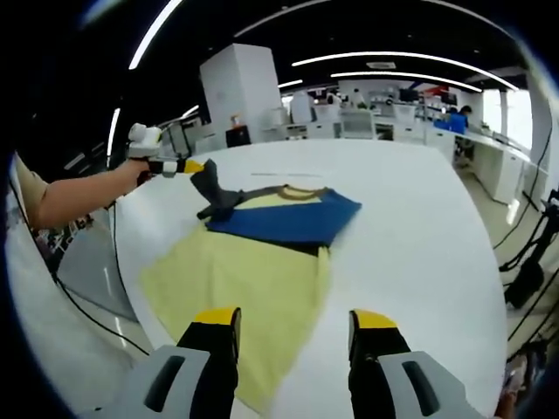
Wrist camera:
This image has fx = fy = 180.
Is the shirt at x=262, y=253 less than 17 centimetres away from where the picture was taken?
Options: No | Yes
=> No
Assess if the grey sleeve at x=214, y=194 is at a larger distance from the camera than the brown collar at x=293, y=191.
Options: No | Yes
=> No
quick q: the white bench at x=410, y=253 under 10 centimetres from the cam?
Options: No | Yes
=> No
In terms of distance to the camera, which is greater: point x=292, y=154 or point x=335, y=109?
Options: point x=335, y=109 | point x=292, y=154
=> point x=335, y=109
